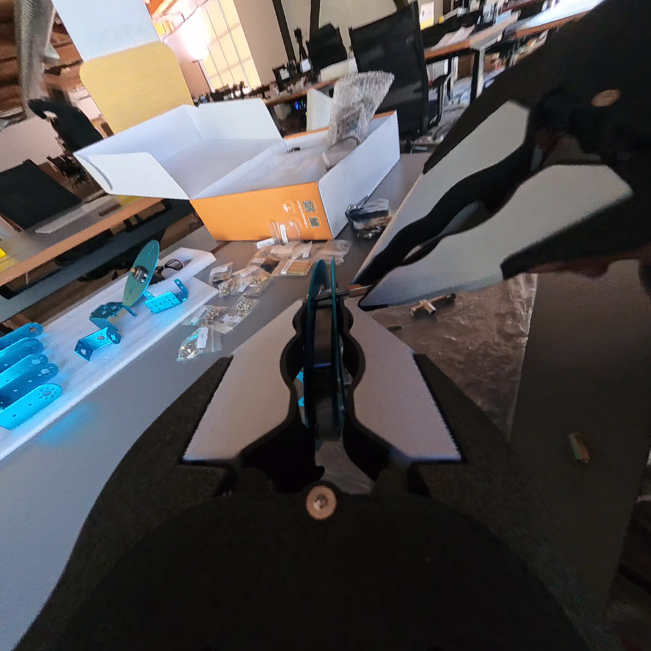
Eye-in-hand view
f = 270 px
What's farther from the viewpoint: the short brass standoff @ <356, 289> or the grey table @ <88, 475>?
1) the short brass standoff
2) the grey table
2
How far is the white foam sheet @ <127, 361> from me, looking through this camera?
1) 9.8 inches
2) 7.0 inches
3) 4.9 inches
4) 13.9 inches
4
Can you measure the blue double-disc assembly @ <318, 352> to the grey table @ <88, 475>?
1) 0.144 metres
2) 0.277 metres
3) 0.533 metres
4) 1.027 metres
2
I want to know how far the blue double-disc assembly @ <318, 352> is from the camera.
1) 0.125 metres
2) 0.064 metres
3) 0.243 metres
1
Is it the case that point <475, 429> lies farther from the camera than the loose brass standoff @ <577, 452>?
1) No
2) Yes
1
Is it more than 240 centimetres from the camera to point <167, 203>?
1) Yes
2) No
2
